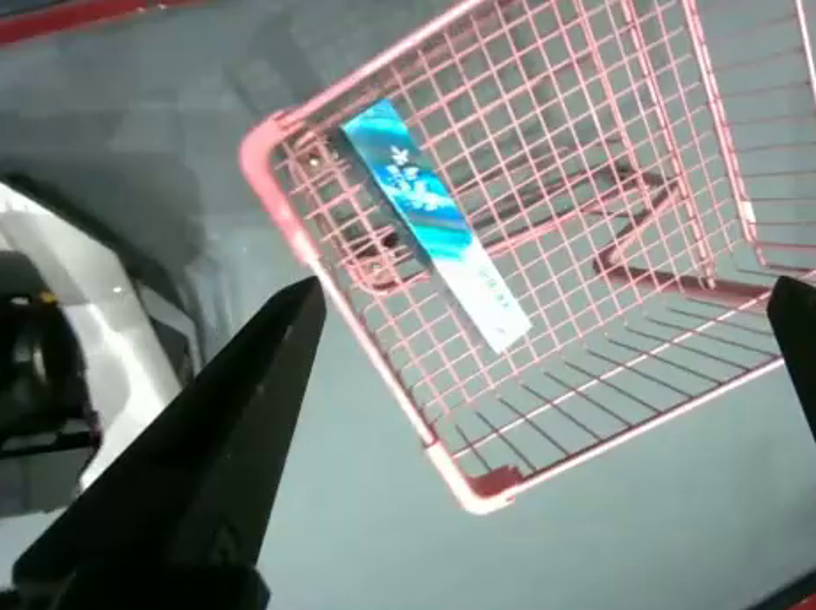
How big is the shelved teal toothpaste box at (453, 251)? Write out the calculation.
Physical span ≈ 21.3 cm
Edge pixels: (364, 112), (511, 341)
Span in pixels = √((511 - 364)² + (341 - 112)²) = 272 px
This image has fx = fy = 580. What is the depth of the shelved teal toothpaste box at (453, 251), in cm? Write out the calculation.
Distance = focal length × physical span / span in pixels = 580 × 21.3 / 272 = 45.4 cm
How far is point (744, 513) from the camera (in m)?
1.651
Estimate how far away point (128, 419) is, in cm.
83.5
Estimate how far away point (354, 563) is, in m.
1.338
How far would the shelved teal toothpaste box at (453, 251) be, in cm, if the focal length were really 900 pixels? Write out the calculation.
Distance = focal length × physical span / span in pixels = 900 × 21.3 / 272 = 70.5 cm
